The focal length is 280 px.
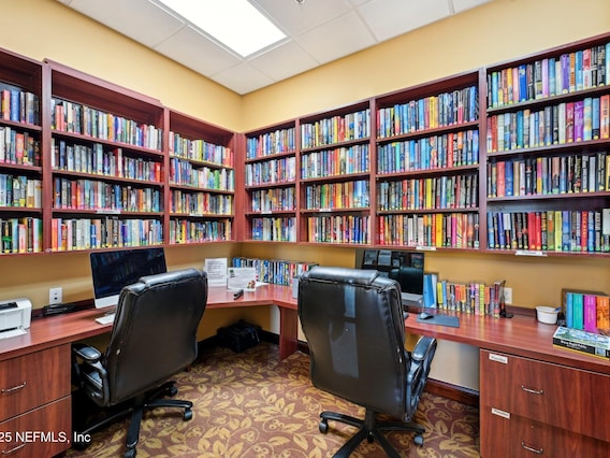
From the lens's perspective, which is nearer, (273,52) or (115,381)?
(115,381)

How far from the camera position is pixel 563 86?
5.31 feet

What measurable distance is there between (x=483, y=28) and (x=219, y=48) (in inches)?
86.3

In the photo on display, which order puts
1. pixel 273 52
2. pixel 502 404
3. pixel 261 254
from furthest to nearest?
1. pixel 261 254
2. pixel 273 52
3. pixel 502 404

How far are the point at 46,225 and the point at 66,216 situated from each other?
0.97 ft

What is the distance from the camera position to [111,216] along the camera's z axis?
2355 mm

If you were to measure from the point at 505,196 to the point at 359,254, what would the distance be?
1101mm

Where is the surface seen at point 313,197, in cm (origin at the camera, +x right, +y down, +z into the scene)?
(8, -31, 270)

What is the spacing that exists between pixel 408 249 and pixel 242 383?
1.84m

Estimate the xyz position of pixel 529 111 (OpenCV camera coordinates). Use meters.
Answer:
(1.46, -0.76, 1.73)

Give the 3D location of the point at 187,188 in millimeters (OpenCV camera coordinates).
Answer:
(-1138, -391, 2731)

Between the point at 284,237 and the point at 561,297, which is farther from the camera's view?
the point at 284,237

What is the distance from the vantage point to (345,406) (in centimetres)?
209

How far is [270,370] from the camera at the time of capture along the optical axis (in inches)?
105

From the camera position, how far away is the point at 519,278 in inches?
75.5

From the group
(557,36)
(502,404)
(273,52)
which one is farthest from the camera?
(273,52)

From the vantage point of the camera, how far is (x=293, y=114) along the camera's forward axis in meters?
3.06

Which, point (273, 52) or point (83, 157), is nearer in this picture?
point (83, 157)

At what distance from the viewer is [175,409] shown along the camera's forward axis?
6.88 ft

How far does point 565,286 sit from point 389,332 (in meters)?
1.41

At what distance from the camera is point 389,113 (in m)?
2.23

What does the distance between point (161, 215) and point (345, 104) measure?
1.91 m

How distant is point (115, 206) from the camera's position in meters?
2.31
